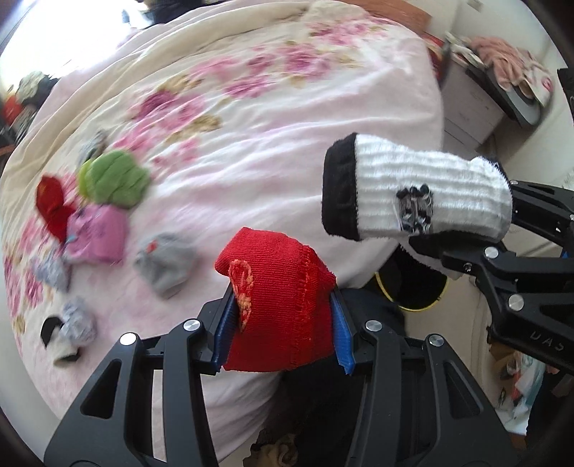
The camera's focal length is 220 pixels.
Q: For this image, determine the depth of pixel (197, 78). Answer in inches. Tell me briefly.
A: From the lens, pixel (197, 78) is about 13.3 inches away.
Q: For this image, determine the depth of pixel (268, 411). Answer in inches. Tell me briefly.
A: From the lens, pixel (268, 411) is about 8.3 inches away.
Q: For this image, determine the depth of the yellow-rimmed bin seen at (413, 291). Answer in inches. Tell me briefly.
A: From the lens, the yellow-rimmed bin seen at (413, 291) is about 23.1 inches away.
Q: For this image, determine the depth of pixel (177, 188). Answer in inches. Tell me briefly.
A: From the lens, pixel (177, 188) is about 9.9 inches away.
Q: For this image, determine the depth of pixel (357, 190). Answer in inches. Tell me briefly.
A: From the lens, pixel (357, 190) is about 3.8 inches away.
